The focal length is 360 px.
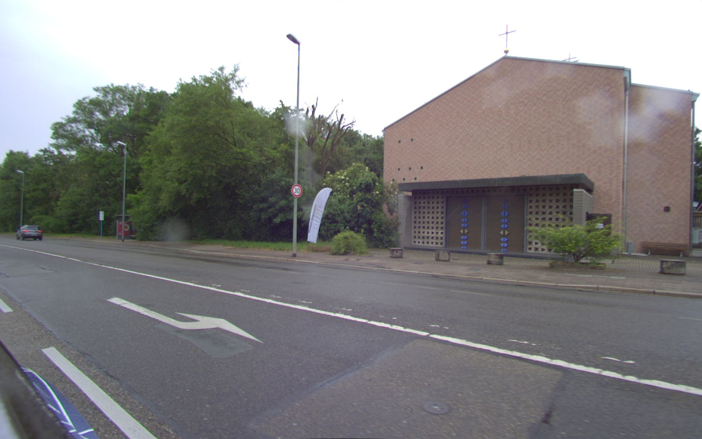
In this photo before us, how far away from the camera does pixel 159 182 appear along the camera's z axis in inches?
1242

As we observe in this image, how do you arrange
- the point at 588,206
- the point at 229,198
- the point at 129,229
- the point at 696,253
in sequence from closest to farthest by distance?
the point at 588,206, the point at 696,253, the point at 229,198, the point at 129,229

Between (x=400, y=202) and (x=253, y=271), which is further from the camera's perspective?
(x=400, y=202)

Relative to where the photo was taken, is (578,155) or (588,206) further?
(578,155)

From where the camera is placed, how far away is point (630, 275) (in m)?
10.7

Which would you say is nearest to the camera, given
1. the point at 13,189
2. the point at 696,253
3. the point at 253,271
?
the point at 253,271

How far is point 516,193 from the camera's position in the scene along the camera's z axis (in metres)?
19.1

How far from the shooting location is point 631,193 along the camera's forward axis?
21063 mm

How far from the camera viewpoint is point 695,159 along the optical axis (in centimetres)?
1959

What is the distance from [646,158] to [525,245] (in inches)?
360

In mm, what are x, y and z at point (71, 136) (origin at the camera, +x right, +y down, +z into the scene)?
(-38599, -11243, 51424)

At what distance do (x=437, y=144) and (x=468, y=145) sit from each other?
2.26 meters

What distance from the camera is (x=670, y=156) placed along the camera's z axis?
20066 millimetres

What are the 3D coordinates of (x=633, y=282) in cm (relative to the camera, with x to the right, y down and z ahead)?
(764, 165, 968)

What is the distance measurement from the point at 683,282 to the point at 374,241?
50.0 feet

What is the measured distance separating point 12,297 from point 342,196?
18.1 metres

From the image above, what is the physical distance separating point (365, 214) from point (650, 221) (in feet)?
52.8

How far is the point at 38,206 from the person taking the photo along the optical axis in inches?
2514

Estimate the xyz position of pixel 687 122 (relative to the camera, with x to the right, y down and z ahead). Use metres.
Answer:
(18.41, -5.04, 19.67)

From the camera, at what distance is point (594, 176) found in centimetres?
2013

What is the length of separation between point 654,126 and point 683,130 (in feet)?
4.12

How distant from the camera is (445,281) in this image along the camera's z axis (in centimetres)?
1054

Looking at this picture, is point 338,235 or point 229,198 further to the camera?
point 229,198
